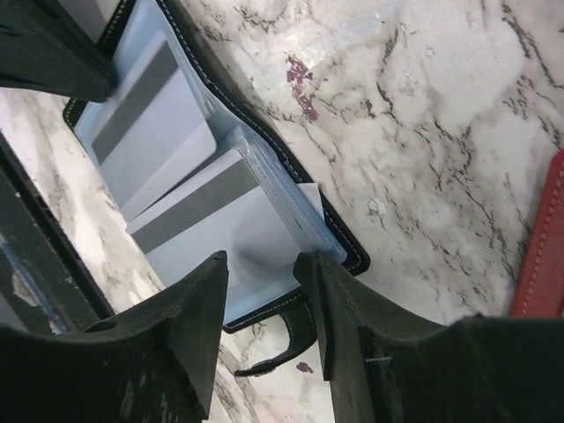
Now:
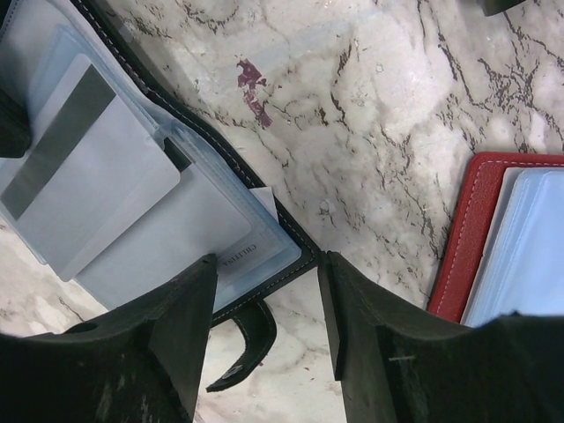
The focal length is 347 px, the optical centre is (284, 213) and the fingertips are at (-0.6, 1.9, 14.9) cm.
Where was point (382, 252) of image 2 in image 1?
[440, 264]
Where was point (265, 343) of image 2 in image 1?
[304, 343]
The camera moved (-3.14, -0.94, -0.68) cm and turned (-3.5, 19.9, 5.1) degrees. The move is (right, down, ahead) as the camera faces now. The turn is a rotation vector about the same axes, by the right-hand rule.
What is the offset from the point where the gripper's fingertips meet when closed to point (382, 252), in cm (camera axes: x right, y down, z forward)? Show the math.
Match in image 1: (440, 264)
Lens distortion: small
With the camera's turn undone = (440, 264) rotated by (3.5, -19.9, -5.1) degrees = (312, 231)
Shift in x = 312 - 382 = -70 px
Pixels from centre = 312 - 284 = 28 px
Depth = (focal length * move right - pixels from centre * move ahead) / shift = (347 * (-3.14) - 28 * (-0.68)) / (-70) = (-1089.58 - (-19.04)) / (-70) = -1070.54 / (-70) = 15.3 cm
Right of the camera = (x - centre x) * depth / focal length = (382 - 284) * 15.3 / 347 = 4.3 cm
Down from the camera = (y - centre y) * depth / focal length = (252 - 213) * 15.3 / 347 = 1.7 cm
Offset = (right, down, depth) - fingertips = (4.3, 1.7, 15.3) - (-0.6, 1.9, 14.9) = (4.9, -0.2, 0.4) cm
Between the fingers? maybe
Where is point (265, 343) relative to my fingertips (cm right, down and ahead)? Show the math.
Match in image 1: (304, 343)
Lens distortion: small
With the camera's turn undone = (304, 343) rotated by (3.5, -19.9, -5.1) degrees = (193, 326)
Shift in x = 193 - 265 = -72 px
Pixels from centre = 193 - 284 = -91 px
Depth = (focal length * move right - pixels from centre * move ahead) / shift = (347 * (-3.14) - (-91) * (-0.68)) / (-72) = (-1089.58 - 61.88) / (-72) = -1151.46 / (-72) = 16.0 cm
Right of the camera = (x - centre x) * depth / focal length = (265 - 284) * 16.0 / 347 = -0.9 cm
Down from the camera = (y - centre y) * depth / focal length = (343 - 213) * 16.0 / 347 = 6.0 cm
Offset = (right, down, depth) - fingertips = (-0.9, 6.0, 16.0) - (-0.6, 1.9, 14.9) = (-0.3, 4.1, 1.1) cm
Between the fingers? no
